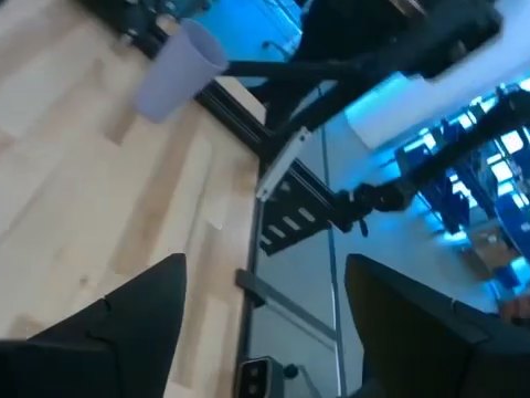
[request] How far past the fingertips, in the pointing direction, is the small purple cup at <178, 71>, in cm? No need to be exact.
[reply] about 39 centimeters
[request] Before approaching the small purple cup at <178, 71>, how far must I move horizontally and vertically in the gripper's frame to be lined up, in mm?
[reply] 91 millimeters left, then 57 millimeters up
